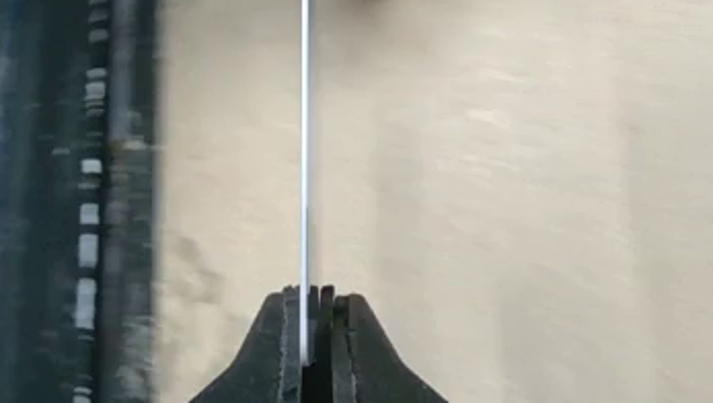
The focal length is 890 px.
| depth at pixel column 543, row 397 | 0.258m |
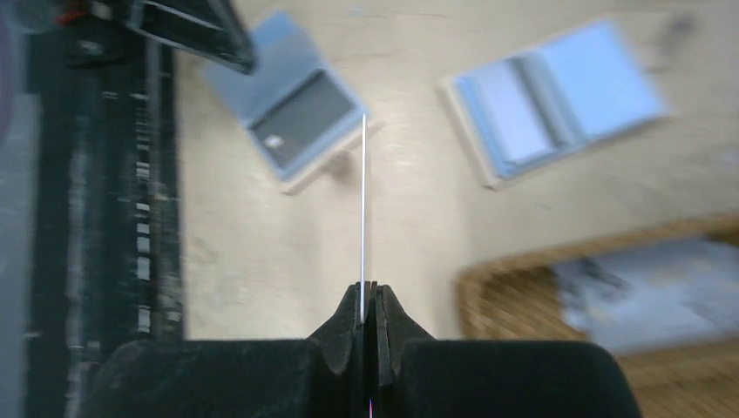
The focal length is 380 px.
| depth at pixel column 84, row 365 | 0.327m |
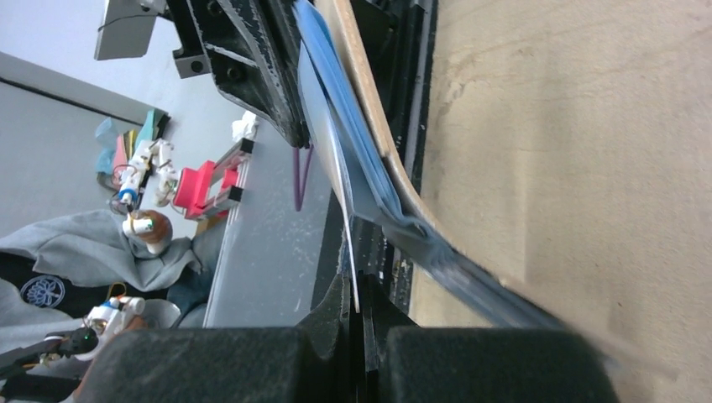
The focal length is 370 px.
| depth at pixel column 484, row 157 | 0.252m |
